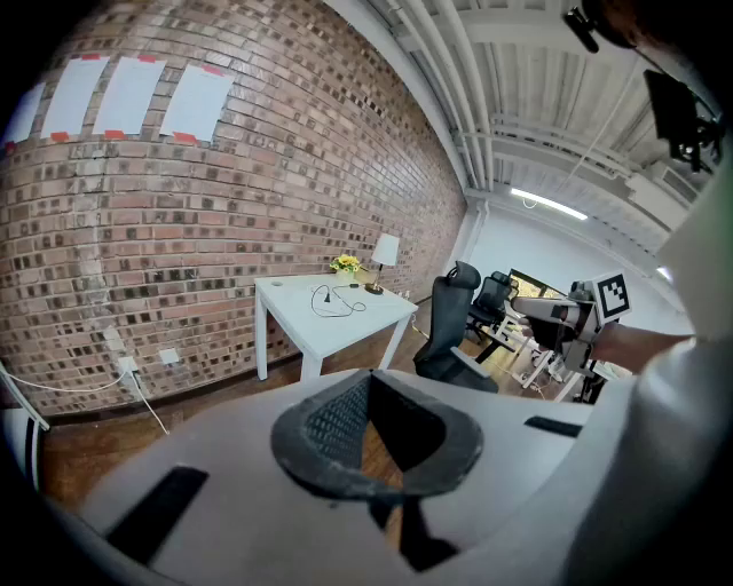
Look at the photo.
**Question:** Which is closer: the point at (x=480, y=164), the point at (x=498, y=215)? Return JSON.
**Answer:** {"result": "point at (x=480, y=164)"}

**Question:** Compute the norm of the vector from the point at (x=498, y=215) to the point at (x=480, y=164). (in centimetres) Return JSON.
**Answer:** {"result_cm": 179}

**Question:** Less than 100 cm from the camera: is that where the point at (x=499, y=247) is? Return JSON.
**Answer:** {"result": false}

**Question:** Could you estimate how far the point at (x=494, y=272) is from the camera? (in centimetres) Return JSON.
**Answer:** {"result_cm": 267}

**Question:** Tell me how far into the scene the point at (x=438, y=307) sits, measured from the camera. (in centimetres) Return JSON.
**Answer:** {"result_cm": 101}

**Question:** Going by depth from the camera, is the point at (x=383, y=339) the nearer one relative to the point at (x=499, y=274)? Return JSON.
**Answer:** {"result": true}

